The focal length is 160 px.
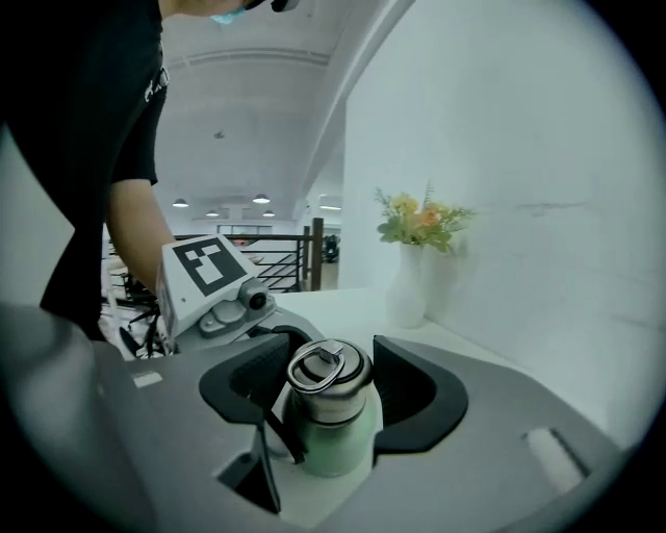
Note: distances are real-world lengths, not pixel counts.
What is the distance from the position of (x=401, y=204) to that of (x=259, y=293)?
0.348m

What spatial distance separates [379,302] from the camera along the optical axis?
1.692ft

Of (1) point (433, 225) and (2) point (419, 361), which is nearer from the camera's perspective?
(2) point (419, 361)

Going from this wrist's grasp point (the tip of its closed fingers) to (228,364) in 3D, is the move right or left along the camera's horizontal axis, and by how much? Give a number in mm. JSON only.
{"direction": "left", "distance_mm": 35}

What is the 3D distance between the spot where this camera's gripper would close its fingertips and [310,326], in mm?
61

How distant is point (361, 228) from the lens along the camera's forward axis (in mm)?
774

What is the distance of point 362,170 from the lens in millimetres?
742

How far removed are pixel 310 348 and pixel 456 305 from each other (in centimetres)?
38.8

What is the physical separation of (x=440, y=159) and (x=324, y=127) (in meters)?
1.524

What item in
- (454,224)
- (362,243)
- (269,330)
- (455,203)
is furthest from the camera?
(362,243)

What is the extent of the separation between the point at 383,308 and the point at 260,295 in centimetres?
42.4

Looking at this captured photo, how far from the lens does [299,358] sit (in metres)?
0.079

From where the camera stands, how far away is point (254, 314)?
0.123m

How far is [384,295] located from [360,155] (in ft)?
2.385

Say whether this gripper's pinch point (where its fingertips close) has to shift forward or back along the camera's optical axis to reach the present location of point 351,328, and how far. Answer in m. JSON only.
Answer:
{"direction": "forward", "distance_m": 0.253}

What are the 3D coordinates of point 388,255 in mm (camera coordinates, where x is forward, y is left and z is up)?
(572, -203, 23)

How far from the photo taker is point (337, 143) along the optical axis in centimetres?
153.6

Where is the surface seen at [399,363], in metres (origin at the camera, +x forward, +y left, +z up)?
(0.062, -0.030, -0.047)

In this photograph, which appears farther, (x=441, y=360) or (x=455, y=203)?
(x=455, y=203)

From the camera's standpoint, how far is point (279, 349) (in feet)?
0.261

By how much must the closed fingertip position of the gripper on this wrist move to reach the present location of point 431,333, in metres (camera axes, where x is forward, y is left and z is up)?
(0.219, -0.241, -0.121)

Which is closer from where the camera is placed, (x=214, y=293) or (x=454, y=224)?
(x=214, y=293)

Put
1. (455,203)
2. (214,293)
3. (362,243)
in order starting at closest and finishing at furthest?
1. (214,293)
2. (455,203)
3. (362,243)

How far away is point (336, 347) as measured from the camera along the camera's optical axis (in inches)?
3.33

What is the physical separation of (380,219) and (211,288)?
2.044ft

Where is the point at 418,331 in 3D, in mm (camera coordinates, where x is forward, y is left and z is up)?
(338, -205, -171)

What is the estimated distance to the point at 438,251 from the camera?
36.8cm
